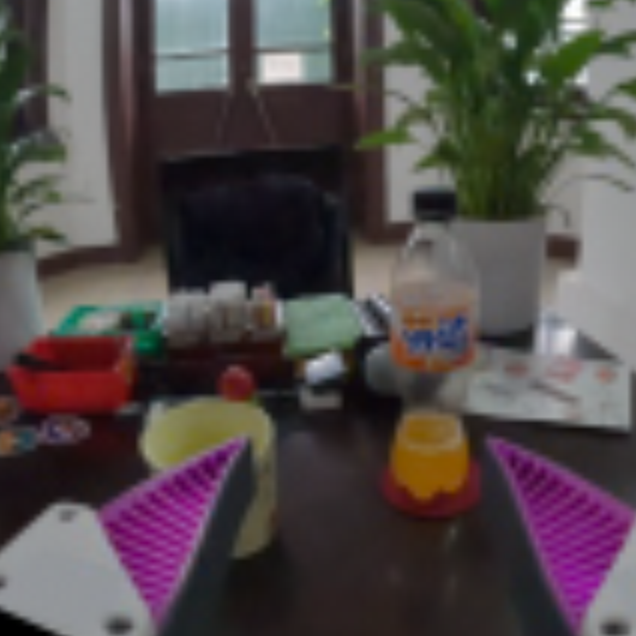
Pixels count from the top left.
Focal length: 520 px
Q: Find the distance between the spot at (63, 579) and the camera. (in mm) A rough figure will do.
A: 77 millimetres.
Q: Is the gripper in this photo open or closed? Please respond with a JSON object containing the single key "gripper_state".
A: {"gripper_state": "open"}
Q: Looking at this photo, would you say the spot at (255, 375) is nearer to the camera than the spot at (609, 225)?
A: Yes.
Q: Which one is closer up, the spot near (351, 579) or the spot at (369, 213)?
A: The spot near (351, 579).
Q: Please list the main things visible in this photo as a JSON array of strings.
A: ["dark table", "clear plastic bottle with a dark cap and an orange and blue label", "pale yellow cup", "red container", "small red round object", "green folded item", "black chair", "potted plants", "dark-framed door with glass panes", "gripper fingers with magenta ribbing"]
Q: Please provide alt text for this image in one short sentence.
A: A gripper faces a dark table holding assorted items, with a chair and potted plants behind it.
